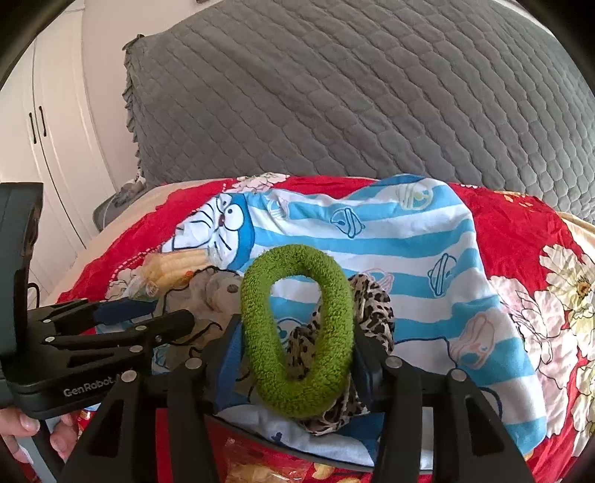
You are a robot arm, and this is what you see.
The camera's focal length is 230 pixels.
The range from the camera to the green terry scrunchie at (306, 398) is 81 millimeters.
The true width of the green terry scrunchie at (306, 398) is 49 millimeters.
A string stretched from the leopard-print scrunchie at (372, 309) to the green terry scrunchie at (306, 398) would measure 77 millimeters.
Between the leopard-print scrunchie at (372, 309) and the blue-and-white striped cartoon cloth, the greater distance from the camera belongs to the blue-and-white striped cartoon cloth.
